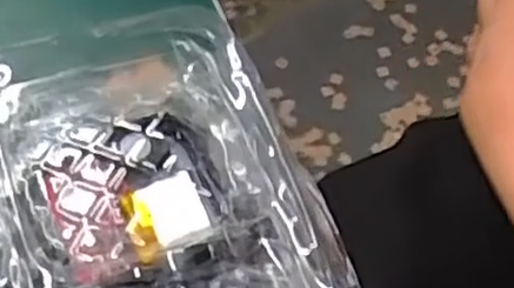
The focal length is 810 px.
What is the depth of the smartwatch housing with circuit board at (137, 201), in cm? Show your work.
Endpoints: (41, 230), (213, 165)
Real span ≈ 4.1 cm
Span in pixels = √((213 − 41)² + (230 − 165)²) = 184 px
Depth = focal length × real span / span in pixels = 810 × 4.1 / 184 = 18.0 cm
